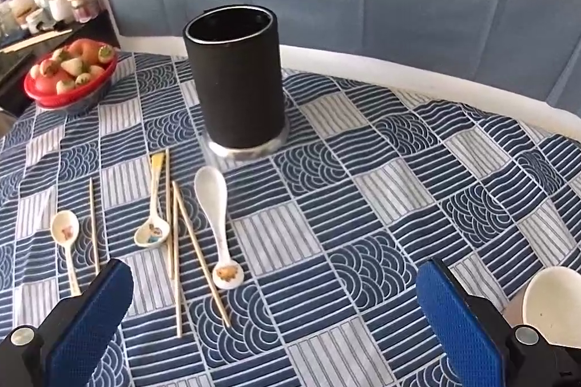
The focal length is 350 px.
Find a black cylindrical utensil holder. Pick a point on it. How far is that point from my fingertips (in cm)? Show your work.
Where the fingertips would meet: pixel (272, 260), depth ≈ 12.9 cm
Black cylindrical utensil holder: pixel (231, 42), depth ≈ 33.2 cm
Ahead = object depth − fingertip depth = 33.2 − 12.9 = 20.3 cm
Right of the fingertips ≈ -3.9 cm
Down from the fingertips ≈ -15.5 cm
Total distance = √(ahead² + right² + down²) = √(20.3² + (-3.9)² + (-15.5)²) = 25.8 cm
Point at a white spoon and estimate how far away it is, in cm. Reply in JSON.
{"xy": [228, 274], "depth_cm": 32.9}
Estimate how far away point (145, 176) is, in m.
0.434
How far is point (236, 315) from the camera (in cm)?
30.4
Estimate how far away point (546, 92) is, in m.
0.439
